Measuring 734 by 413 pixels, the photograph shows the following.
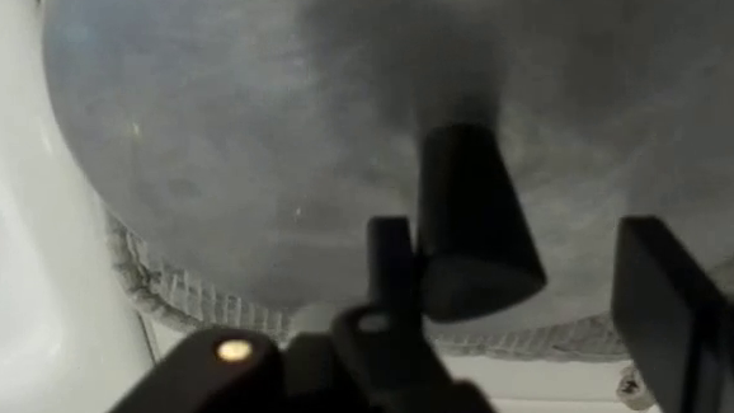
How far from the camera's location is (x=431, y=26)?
151 mm

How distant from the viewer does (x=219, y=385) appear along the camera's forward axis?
0.112 meters

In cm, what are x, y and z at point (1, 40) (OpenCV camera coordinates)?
(-7.9, -3.6, 19.9)

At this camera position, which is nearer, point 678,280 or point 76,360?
point 678,280

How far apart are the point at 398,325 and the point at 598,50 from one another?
6.1cm

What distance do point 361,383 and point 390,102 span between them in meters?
0.065

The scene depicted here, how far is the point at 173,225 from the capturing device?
0.196 metres

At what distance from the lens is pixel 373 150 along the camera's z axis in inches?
6.85

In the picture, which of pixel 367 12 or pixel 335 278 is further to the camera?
pixel 335 278

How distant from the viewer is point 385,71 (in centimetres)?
15.9

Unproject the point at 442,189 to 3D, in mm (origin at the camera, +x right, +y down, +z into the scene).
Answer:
(13, -3, 156)

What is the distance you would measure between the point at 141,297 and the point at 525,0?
154 millimetres

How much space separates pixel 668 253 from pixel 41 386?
24.3 centimetres

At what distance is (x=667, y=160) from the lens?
176mm

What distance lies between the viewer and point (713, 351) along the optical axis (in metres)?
0.130

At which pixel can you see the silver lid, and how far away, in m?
[249, 17], 0.151 m

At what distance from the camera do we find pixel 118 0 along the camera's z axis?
0.150 m

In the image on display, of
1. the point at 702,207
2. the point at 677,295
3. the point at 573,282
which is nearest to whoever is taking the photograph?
the point at 677,295
